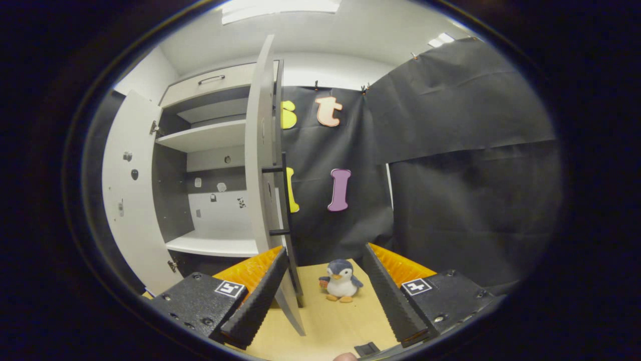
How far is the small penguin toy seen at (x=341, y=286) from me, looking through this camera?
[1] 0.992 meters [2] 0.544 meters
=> 2
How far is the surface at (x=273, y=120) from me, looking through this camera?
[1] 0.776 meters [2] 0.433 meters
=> 2
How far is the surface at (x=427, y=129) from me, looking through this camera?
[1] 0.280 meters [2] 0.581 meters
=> 2
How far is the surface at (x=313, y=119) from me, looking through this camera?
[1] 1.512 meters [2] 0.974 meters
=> 2
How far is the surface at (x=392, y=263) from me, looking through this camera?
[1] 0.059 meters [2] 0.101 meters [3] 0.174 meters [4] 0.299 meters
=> 2
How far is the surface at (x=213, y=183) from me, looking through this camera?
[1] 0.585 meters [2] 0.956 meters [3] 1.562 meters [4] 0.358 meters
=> 1
